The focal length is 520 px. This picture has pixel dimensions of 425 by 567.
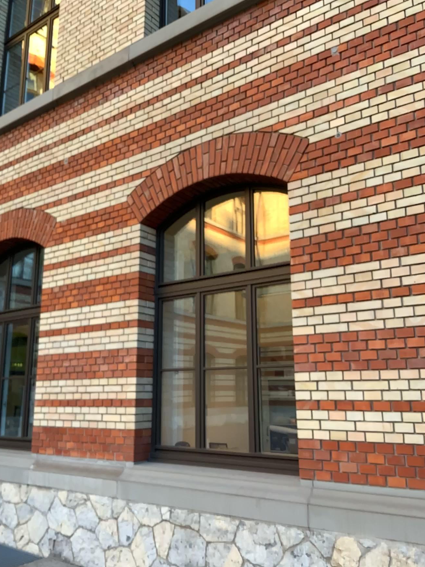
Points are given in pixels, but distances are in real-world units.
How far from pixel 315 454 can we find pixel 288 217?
187 centimetres

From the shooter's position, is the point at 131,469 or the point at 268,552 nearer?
the point at 268,552

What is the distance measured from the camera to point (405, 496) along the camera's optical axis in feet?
11.0

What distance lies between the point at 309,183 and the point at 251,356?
1577 millimetres

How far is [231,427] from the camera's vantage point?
15.3 feet

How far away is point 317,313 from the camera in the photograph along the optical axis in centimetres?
403

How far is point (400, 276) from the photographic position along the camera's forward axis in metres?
3.69

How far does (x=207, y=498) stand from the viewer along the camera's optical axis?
420 cm

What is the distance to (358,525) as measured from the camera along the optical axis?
3.48 meters

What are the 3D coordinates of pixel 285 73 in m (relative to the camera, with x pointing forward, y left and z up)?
(4.64, -0.65, 1.86)

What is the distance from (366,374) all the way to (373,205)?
124 cm

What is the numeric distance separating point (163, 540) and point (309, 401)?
178cm

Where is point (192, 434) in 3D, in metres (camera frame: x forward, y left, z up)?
(4.79, 0.18, -1.39)

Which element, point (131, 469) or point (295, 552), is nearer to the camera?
point (295, 552)

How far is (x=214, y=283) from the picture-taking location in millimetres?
4896

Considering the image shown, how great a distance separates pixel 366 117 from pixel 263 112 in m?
1.00

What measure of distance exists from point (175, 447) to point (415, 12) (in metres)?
4.10

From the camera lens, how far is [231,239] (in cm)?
496

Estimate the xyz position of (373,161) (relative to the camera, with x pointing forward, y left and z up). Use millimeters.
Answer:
(3951, -1215, 920)

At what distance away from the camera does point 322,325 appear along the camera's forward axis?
399cm
